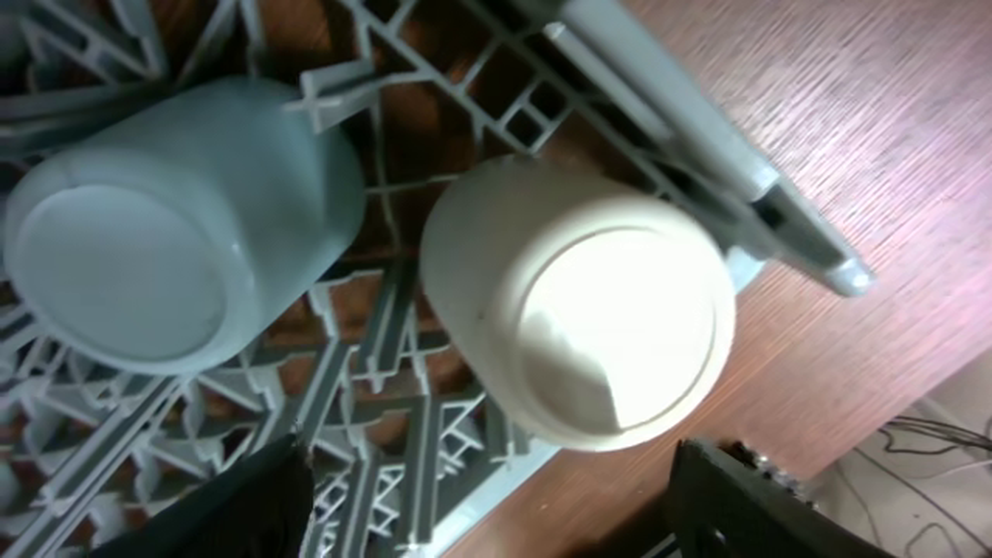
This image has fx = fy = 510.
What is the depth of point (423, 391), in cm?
24.5
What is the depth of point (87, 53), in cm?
17.8
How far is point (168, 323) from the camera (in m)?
0.121
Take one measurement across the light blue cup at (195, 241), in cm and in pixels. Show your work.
True size ≈ 6.1 cm
Endpoints: (131, 118), (248, 342)
Size in pixels = √((248 - 131)² + (342 - 118)²) = 253 px
